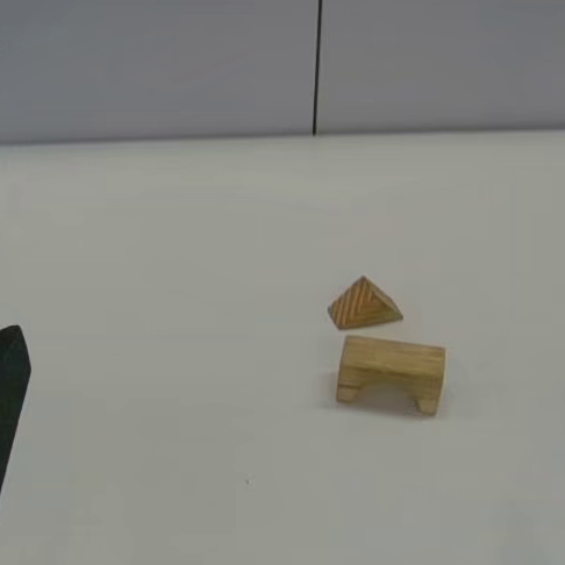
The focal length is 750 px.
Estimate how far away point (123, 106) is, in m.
0.697
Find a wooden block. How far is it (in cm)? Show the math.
Location: (380, 362)
Opposite edges: (340, 367), (444, 382)
Apparent size = √((444 - 340)² + (382 - 367)²) = 105 px
Actual size ≈ 5.9 cm
Distance from the camera = focal length × actual size / apparent size = 750 × 5.9 / 105 = 42.1 cm
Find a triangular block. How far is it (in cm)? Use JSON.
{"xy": [360, 307], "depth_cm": 50.0}
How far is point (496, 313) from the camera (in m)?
0.516
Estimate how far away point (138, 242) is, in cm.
57.9
